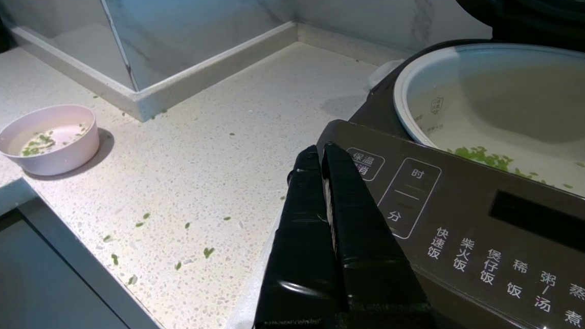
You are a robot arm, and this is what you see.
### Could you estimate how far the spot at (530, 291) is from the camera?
12.2 cm

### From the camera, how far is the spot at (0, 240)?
49.3 cm

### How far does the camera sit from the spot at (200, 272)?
35.4 cm

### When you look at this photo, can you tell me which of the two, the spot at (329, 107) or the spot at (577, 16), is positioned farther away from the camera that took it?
the spot at (329, 107)

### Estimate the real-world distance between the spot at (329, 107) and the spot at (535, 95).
30.3 cm

